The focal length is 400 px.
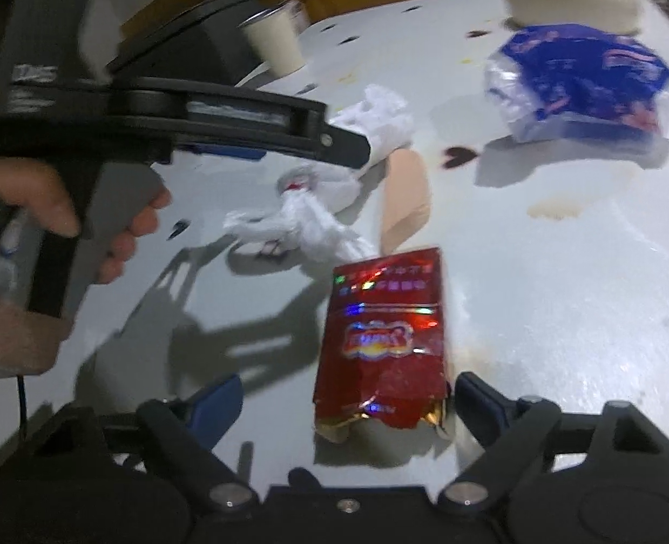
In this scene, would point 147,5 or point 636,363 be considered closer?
point 636,363

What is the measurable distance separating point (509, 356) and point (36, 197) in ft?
0.65

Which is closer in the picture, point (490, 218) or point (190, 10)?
point (490, 218)

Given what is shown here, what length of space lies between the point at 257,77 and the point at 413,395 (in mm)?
653

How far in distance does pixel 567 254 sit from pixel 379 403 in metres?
0.13

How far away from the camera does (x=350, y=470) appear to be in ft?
0.51

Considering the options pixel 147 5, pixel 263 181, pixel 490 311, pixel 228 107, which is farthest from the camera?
pixel 147 5

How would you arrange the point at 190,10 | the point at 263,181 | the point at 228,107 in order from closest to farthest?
1. the point at 228,107
2. the point at 263,181
3. the point at 190,10

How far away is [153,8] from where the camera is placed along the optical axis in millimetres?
1545

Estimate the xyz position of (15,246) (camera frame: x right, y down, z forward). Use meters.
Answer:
(-0.120, -0.010, 0.115)

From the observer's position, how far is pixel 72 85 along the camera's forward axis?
0.10 m

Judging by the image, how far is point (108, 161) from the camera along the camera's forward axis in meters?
0.13

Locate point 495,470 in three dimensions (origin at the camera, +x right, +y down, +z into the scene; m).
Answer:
(0.028, 0.034, 0.060)

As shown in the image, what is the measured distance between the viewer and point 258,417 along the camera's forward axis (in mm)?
189

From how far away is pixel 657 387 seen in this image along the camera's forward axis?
0.391ft

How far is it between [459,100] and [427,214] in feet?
0.51

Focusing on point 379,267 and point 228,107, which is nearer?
point 228,107

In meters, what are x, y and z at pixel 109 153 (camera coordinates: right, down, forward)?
(-0.081, -0.043, 0.124)

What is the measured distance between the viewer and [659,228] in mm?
163

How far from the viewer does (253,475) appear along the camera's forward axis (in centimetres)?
16.8

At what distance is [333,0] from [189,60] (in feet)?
1.93

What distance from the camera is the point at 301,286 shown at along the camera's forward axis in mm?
240

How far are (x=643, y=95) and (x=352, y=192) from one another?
20.0 centimetres
